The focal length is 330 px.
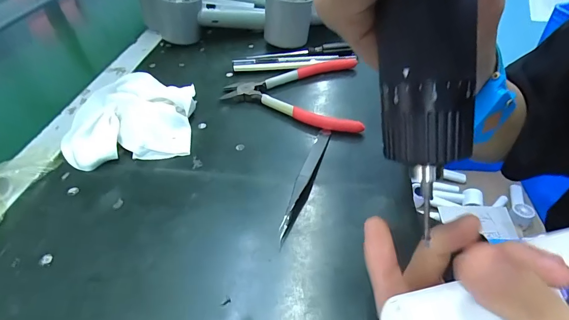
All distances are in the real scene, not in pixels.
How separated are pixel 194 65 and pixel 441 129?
351 millimetres

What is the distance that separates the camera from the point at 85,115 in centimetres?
30.9

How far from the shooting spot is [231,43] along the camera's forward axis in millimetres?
440

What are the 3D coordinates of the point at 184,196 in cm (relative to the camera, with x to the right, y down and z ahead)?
(-7.8, 2.8, 25.7)

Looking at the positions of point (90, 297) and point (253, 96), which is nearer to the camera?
point (90, 297)

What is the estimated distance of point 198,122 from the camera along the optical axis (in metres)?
0.321

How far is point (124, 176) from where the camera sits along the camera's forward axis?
0.275 meters

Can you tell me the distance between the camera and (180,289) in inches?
7.99

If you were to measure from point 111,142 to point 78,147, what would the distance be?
0.106 feet

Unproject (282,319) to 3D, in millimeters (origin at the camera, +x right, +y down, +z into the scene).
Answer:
(-1, 91, 188)

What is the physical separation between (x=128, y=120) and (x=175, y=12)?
0.680 feet

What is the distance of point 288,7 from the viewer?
395 mm

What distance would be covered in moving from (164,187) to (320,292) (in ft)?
0.481

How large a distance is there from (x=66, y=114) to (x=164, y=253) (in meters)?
0.225

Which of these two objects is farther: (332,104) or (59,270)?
(332,104)

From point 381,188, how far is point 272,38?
0.311 m

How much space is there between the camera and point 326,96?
1.186ft

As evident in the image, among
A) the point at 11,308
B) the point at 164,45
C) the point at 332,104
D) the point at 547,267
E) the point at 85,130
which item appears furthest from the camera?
the point at 164,45

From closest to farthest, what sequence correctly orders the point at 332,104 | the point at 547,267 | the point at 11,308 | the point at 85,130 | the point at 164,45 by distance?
the point at 547,267 → the point at 11,308 → the point at 85,130 → the point at 332,104 → the point at 164,45

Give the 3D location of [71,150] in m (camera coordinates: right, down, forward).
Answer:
(-0.189, -0.009, 0.294)

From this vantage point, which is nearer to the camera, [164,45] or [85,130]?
[85,130]

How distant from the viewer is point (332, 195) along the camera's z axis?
9.79 inches

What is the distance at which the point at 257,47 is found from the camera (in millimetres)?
432
